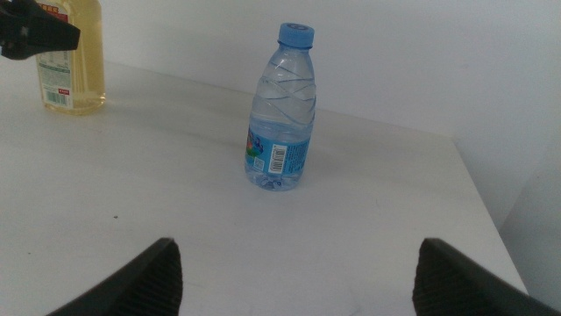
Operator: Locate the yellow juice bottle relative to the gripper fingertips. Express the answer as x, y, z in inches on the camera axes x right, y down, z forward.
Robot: (-9.3, -5.3, 13.1)
